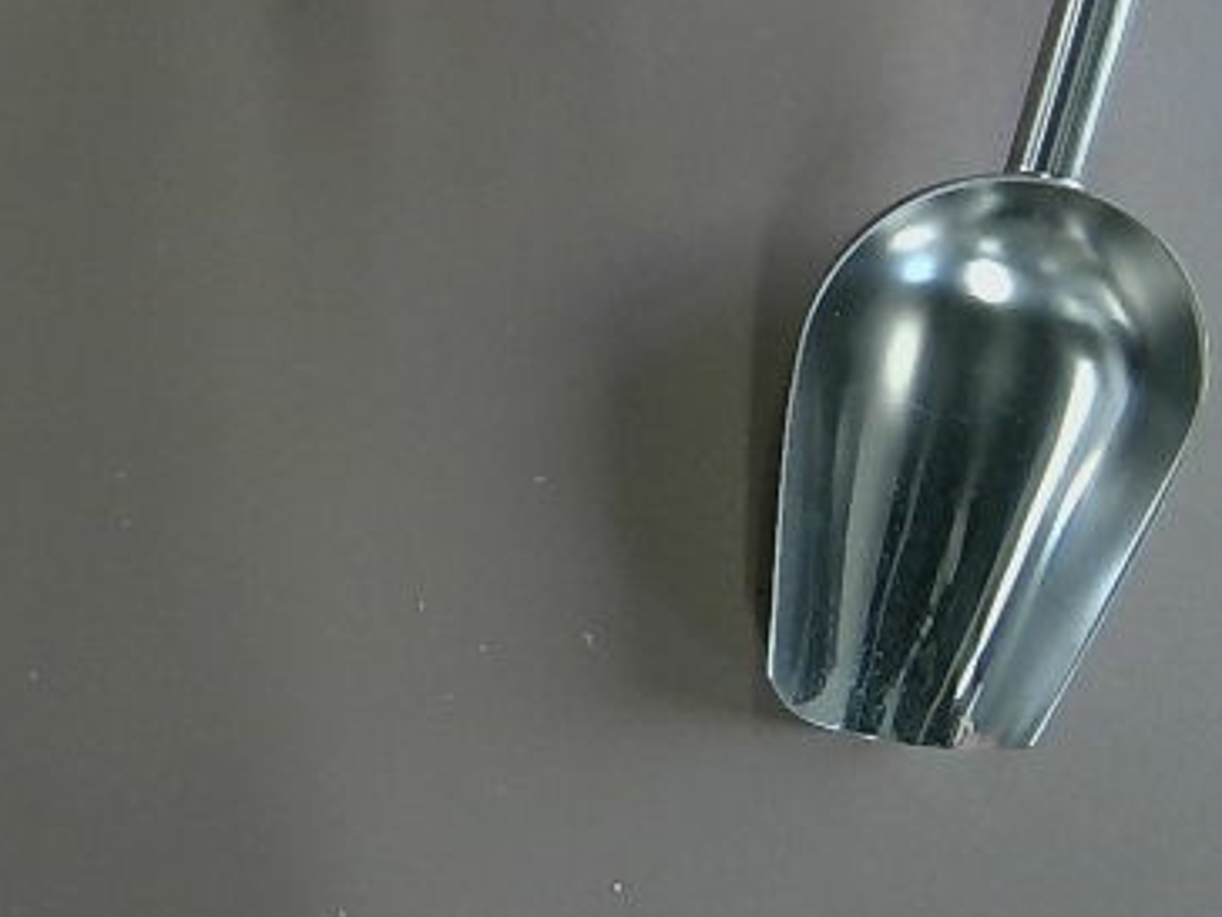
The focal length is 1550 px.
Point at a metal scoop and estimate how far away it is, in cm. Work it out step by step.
Pixel: (1002, 351)
Opposite edges: (889, 212), (1204, 338)
Size in pixels = sqrt((1204 - 889)^2 + (338 - 212)^2) = 339 px
Physical size: about 8.1 cm
Distance = focal length * physical size / size in pixels = 1550 * 8.1 / 339 = 37.0 cm
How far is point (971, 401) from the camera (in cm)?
38.1
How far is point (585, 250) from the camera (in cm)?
39.9
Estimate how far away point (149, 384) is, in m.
0.393
